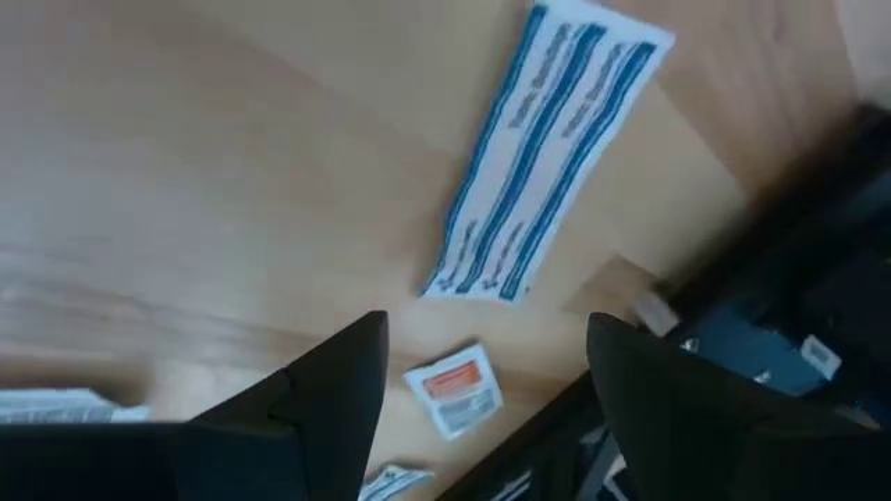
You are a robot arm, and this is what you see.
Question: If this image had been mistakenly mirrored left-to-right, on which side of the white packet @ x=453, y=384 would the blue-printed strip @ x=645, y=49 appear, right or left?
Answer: left

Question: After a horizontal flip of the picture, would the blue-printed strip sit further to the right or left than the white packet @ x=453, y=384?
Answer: left

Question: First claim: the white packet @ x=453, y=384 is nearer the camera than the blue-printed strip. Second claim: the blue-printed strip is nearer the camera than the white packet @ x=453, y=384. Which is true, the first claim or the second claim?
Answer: the second claim

